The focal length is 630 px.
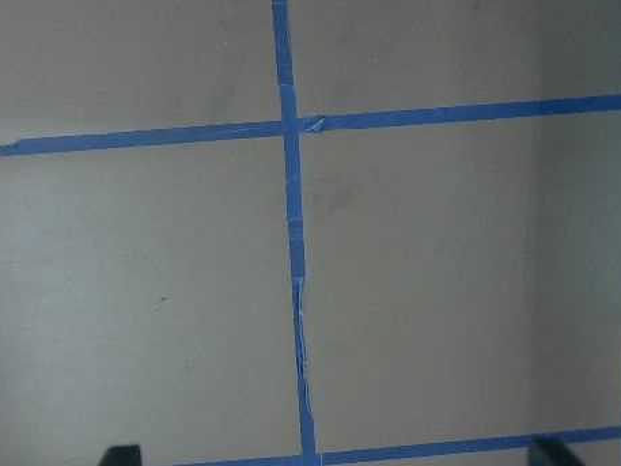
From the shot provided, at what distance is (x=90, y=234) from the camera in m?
0.415

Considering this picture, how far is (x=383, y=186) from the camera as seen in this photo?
423 mm

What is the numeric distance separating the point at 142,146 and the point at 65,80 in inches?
2.44

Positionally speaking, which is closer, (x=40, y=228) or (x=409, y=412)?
(x=40, y=228)

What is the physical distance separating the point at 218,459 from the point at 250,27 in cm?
30.3

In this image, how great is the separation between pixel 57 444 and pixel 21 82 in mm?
254

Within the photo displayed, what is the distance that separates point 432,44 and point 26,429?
386mm

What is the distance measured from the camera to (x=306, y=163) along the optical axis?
1.363ft

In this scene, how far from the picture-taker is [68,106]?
39.6 cm

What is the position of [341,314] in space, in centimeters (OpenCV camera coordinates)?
(2.2, 5.7, 44.0)

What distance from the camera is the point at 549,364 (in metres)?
0.460

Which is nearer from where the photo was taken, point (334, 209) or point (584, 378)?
point (334, 209)

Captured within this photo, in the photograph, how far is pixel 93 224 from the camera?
0.414m

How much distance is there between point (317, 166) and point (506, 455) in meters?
0.260

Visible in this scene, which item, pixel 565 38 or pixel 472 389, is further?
pixel 472 389

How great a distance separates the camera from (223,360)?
442mm

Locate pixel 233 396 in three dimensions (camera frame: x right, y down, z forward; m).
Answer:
(-0.055, 0.116, 0.448)

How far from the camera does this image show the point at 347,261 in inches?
17.02

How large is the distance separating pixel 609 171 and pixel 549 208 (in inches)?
1.84

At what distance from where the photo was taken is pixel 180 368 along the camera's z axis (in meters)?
0.441

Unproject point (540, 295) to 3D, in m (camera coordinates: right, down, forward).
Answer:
(0.161, 0.044, 0.448)
